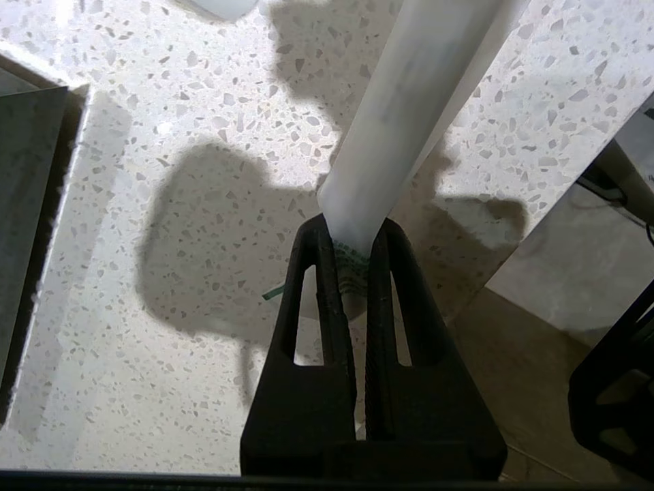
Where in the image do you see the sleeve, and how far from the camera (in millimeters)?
(408,103), 108 millimeters

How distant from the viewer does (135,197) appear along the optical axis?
185 millimetres

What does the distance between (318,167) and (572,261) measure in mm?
1109

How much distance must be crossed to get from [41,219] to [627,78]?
0.234 m

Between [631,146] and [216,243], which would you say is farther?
[631,146]

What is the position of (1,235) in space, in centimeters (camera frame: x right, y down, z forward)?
(-11.9, -0.4, 15.7)

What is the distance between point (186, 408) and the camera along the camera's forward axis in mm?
234

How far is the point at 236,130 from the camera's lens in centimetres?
16.8

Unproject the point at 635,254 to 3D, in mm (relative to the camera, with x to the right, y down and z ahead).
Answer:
(734, 21, 1074)

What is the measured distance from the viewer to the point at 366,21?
14.8 centimetres

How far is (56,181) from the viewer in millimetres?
185

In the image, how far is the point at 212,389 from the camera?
226 mm

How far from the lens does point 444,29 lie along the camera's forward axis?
0.330ft

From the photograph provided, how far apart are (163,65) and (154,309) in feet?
0.360

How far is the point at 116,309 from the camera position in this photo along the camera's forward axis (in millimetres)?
211

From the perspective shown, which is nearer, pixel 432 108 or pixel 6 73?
pixel 432 108

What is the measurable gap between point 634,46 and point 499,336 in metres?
0.877

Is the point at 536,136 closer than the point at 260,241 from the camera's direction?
Yes
